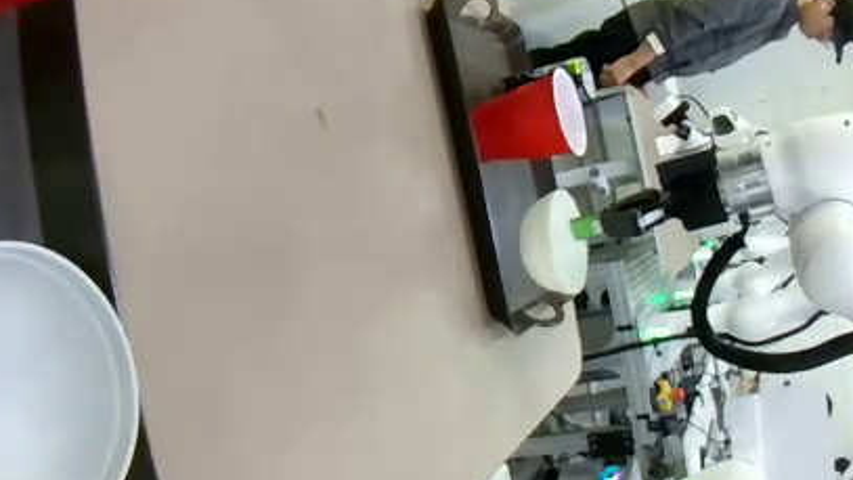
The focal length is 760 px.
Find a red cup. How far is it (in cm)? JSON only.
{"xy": [529, 124], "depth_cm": 81.3}
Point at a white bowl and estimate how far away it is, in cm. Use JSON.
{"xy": [11, 397], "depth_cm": 29.4}
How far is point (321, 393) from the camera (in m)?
0.53
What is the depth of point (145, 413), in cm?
38.0
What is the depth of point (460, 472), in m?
0.70
